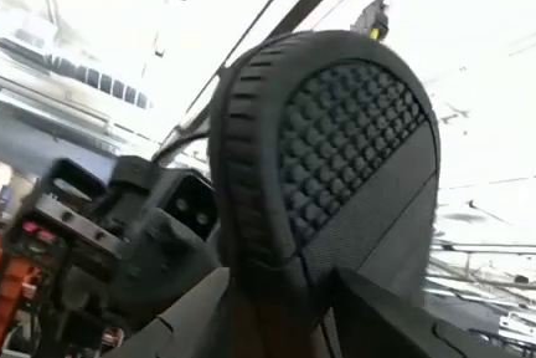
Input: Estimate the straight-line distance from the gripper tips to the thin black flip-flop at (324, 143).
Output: 1.5 inches.
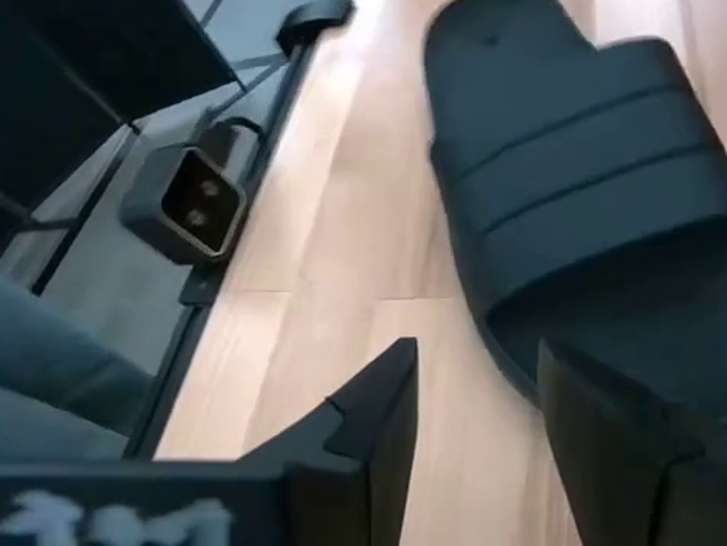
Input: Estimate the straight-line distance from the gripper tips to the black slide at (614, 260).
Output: 2.7 inches.
